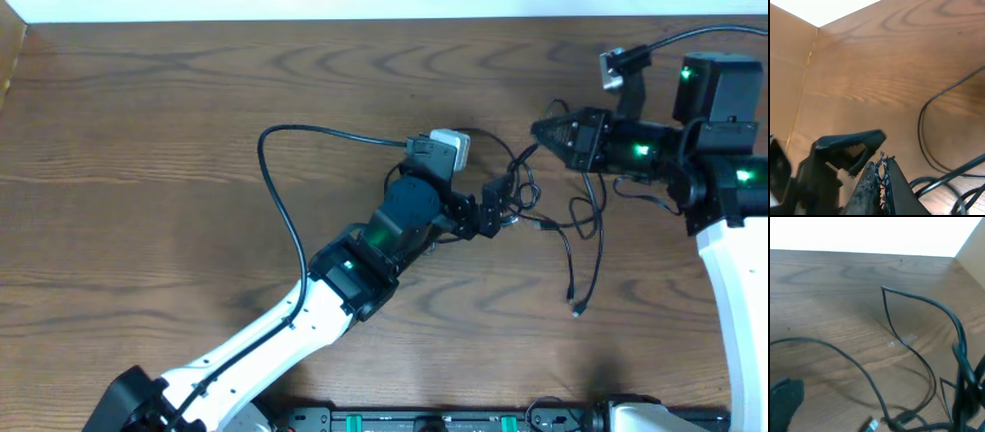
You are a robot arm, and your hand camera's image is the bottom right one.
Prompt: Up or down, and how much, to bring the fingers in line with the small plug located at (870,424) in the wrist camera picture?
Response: Moving 20.5 centimetres down aligns it.

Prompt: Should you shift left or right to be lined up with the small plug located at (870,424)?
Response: I'd say left.

